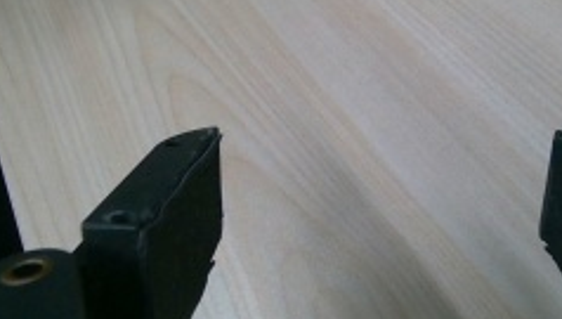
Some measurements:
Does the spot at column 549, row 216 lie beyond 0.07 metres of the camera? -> yes
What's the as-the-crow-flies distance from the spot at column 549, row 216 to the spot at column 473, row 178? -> Best guess: 0.032 metres.
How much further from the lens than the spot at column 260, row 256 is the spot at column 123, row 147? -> Something like 0.034 metres.
